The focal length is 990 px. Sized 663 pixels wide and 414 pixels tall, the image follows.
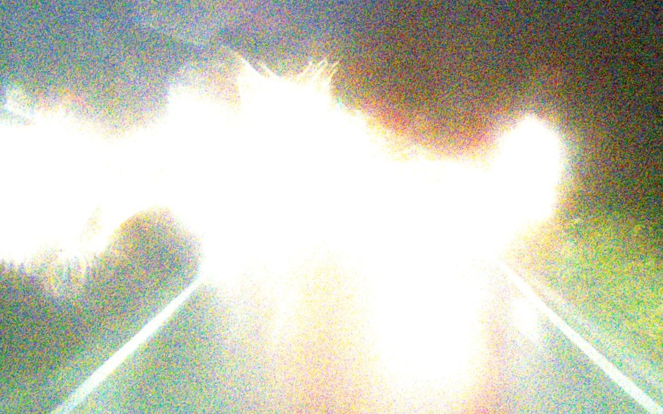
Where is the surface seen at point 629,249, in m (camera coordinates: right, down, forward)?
(5.19, 0.71, 17.15)

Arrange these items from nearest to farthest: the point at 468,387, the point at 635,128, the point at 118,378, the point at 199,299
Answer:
1. the point at 118,378
2. the point at 199,299
3. the point at 468,387
4. the point at 635,128

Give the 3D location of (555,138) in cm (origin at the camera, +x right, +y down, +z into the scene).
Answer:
(738, -214, 3240)

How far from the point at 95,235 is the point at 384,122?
1374 centimetres

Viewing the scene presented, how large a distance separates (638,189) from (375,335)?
12850 millimetres

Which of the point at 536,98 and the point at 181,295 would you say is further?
the point at 536,98

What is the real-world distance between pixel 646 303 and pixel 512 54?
70.7 ft

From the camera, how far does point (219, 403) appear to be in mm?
6913

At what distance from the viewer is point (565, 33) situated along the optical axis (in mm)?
31998

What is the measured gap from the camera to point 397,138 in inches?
640

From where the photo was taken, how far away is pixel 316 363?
8365 millimetres

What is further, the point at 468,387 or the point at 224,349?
the point at 468,387

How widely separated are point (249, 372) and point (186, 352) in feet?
3.20

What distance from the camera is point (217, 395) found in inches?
281

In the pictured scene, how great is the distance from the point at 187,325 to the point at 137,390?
134 inches

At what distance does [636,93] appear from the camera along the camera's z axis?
3112cm

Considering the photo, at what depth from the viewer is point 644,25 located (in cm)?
3304

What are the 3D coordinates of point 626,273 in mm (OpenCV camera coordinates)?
(4275, 920, 14265)

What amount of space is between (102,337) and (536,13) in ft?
81.3

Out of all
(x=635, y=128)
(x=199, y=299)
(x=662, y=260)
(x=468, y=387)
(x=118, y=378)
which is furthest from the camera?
(x=635, y=128)

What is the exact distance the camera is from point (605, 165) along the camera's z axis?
3175 centimetres

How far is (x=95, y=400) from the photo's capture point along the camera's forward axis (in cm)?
719
